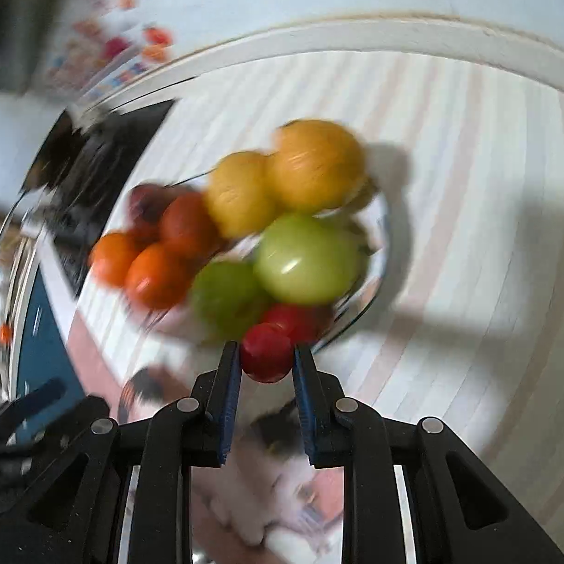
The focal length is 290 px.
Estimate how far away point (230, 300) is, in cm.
18.7
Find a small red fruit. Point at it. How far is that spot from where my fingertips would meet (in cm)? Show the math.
Where the fingertips would meet: at (267, 356), depth ≈ 12.9 cm
Small red fruit: at (266, 350), depth ≈ 11.0 cm
Forward = object depth − fingertip depth = 11.0 − 12.9 = -1.9 cm
Right of the fingertips ≈ -0.1 cm
Down from the fingertips ≈ -0.8 cm
Total distance = √(forward² + right² + down²) = √((-1.9)² + (-0.1)² + (-0.8)²) = 2.1 cm
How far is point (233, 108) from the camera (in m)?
0.346
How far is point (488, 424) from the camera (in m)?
0.126
